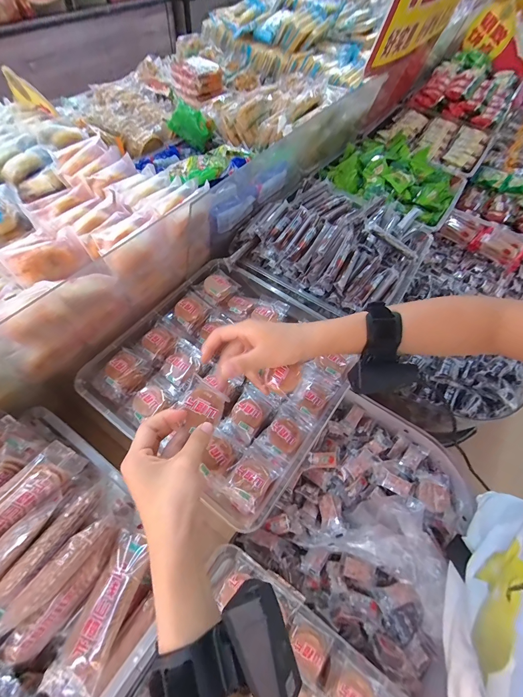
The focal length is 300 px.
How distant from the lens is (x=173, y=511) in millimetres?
228

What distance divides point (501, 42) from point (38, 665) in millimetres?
1918

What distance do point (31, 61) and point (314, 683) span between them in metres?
2.703

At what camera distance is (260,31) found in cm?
80.7

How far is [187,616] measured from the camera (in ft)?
0.674

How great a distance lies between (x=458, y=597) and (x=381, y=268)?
0.464 metres

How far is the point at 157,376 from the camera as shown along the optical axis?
429 millimetres

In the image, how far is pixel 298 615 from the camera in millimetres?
349

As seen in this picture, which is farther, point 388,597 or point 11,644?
point 388,597

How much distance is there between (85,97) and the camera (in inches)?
33.59

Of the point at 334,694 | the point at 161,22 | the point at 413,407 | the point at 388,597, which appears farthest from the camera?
the point at 161,22

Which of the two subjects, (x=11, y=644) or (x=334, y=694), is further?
(x=334, y=694)

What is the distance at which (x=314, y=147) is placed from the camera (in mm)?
681

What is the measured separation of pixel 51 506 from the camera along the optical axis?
0.295 meters

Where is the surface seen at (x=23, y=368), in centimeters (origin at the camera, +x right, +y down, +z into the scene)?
(-27.1, 2.3, 33.9)

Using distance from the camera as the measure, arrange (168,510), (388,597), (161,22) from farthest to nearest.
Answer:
1. (161,22)
2. (388,597)
3. (168,510)

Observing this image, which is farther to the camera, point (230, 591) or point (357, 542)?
point (357, 542)

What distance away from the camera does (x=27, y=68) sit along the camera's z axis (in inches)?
64.83

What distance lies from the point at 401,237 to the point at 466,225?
384mm

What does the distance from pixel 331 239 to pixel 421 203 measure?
0.334 meters

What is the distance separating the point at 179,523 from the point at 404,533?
1.137 feet

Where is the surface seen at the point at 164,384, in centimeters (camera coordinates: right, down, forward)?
(-13.6, 5.0, 41.8)

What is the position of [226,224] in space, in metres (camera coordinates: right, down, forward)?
(-0.058, -0.203, 0.486)
